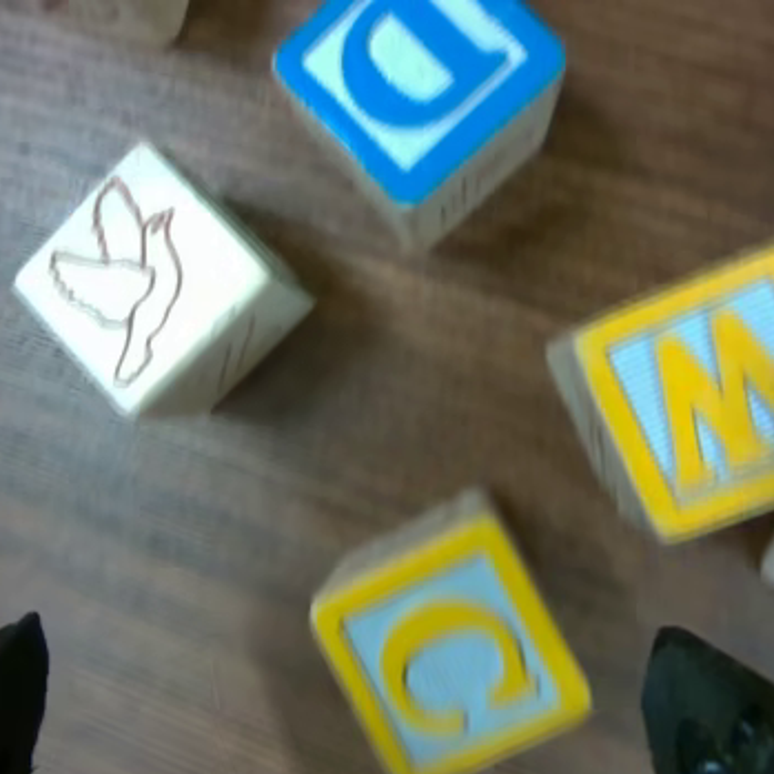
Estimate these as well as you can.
State the lateral offset of the yellow-framed cube at column 449, row 655 with respect to the gripper tips. (in cm) Return JSON. Use signs: + is right. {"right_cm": 1.4}
camera to the yellow-framed cube at column 449, row 655 distance pls
(in cm) Return JSON. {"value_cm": 9.7}
